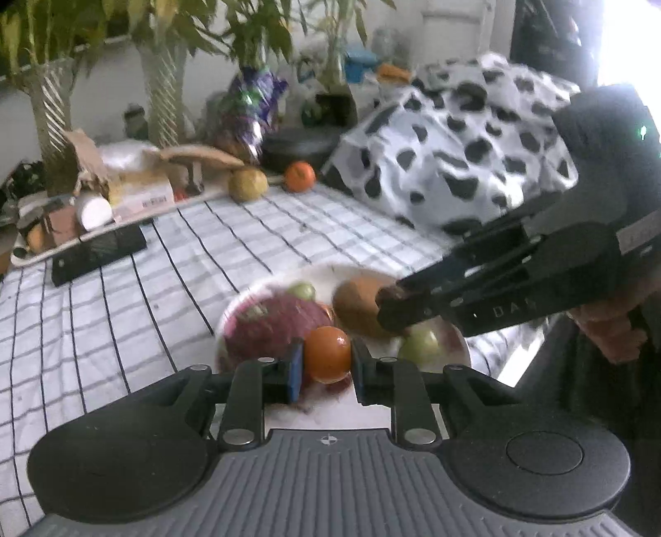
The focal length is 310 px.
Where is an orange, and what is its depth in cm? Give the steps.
Pixel: (299, 176)
Endpoints: (284, 181), (314, 171)
Span in the image = sqrt((314 - 284)**2 + (181 - 171)**2) = 32 px
True span ~ 5.3 cm
Depth = focal length * true span / span in the image = 310 * 5.3 / 32 = 51.3 cm
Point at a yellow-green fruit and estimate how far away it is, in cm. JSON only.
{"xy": [248, 183], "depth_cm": 44.8}
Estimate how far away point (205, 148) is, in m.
0.50
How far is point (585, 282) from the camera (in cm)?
9.1
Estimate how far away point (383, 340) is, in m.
0.26
